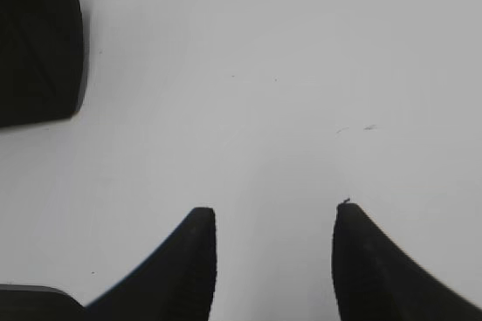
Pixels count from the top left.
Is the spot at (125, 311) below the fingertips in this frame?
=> Yes.
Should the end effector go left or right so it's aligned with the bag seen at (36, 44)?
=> From what I can see, left.
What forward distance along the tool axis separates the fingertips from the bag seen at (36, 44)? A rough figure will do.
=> Approx. 10 inches.
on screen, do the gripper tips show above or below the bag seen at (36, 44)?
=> In the picture, the gripper tips are below the bag seen at (36, 44).
